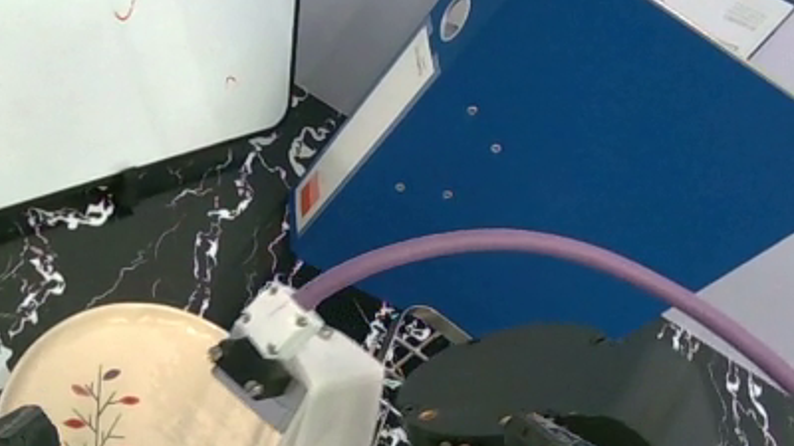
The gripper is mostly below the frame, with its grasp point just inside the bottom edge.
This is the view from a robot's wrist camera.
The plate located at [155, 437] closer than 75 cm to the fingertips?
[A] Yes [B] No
A
